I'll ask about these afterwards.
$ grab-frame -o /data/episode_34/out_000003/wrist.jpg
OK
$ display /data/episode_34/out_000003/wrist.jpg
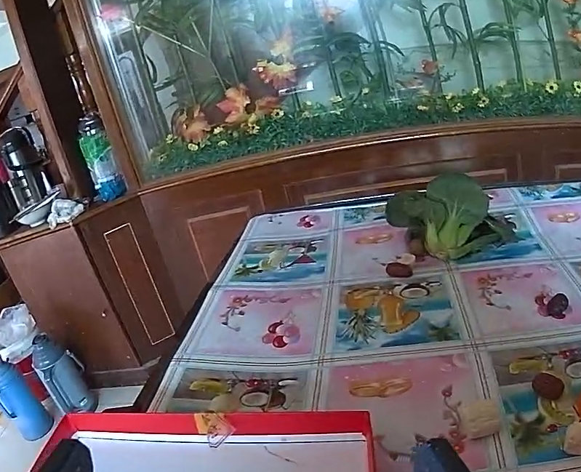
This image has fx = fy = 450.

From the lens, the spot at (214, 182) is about 1.35 m away.
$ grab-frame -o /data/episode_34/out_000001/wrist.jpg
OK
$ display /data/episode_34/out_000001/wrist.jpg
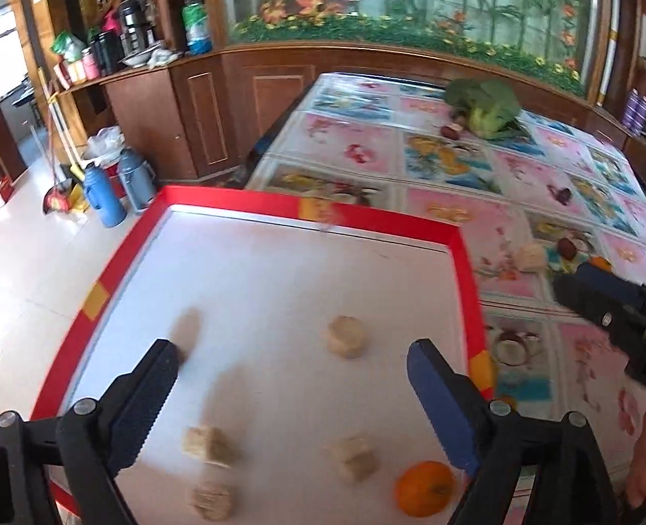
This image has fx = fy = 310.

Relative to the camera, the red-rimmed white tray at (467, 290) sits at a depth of 0.20 m.
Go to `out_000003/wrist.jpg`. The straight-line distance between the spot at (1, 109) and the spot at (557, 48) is 2.07 m.
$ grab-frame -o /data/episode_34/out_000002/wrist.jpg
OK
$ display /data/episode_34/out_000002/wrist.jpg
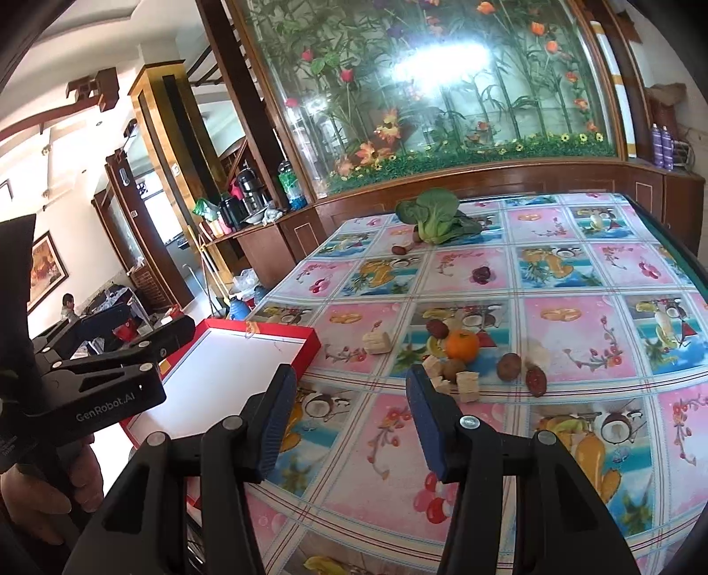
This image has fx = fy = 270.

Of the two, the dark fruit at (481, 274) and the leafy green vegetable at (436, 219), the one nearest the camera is the dark fruit.
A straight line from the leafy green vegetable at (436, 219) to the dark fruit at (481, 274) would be 0.16 m long.
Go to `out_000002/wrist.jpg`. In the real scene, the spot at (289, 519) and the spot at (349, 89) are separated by 1.50 m, point to point.
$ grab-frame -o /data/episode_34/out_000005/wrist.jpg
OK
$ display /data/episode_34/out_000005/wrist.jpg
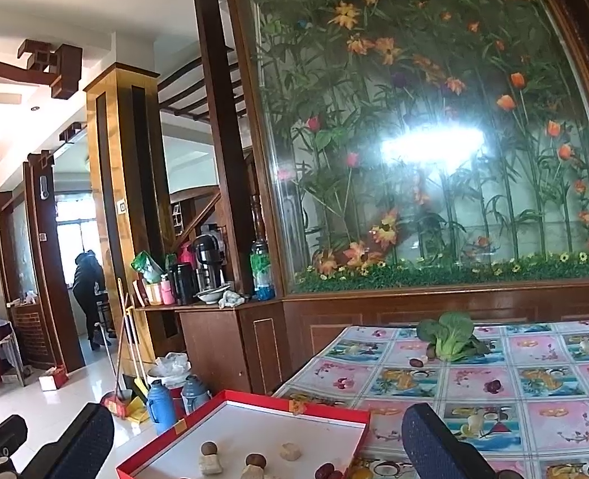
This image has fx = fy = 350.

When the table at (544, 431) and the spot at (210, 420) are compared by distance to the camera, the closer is the table at (544, 431).
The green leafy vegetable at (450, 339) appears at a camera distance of 0.61 m.
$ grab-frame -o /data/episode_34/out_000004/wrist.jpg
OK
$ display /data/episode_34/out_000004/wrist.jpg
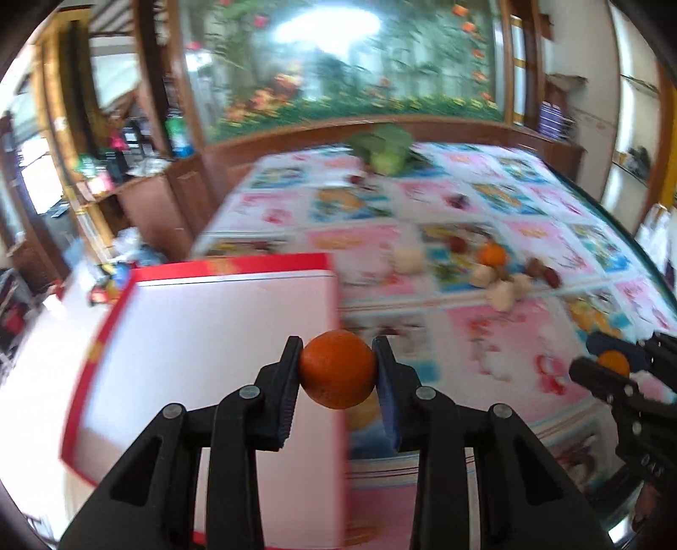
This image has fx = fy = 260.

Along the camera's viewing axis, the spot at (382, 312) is 0.22 m out.
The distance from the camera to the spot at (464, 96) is 1.00 m.
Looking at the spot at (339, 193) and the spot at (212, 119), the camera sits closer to the spot at (339, 193).
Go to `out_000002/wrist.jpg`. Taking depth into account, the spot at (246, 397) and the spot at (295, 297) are 0.22 m apart.
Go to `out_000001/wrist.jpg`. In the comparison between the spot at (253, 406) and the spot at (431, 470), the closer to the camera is the spot at (431, 470).
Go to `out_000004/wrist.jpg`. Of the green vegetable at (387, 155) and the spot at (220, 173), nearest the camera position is the green vegetable at (387, 155).
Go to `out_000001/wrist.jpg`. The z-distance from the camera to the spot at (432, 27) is 0.91 m.
